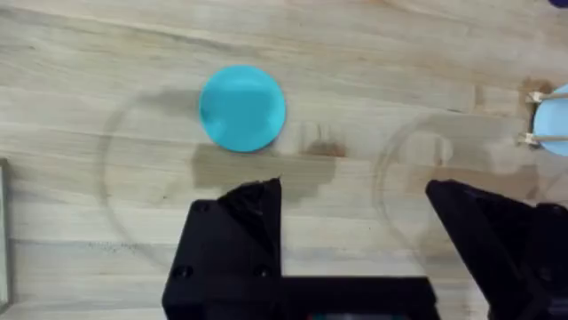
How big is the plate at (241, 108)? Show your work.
Physical span: about 11.6 cm
Edge pixels: (242, 65), (242, 152)
Span in pixels = 152 - 65 = 87 px
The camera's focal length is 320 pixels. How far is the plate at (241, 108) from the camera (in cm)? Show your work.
Distance = focal length * physical span / span in pixels = 320 * 11.6 / 87 = 42.7 cm
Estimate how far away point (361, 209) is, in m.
0.493
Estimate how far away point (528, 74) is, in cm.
53.5
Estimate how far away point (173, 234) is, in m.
0.437
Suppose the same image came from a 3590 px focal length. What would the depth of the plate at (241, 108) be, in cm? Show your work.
Distance = focal length * physical span / span in pixels = 3590 * 11.6 / 87 = 478.7 cm
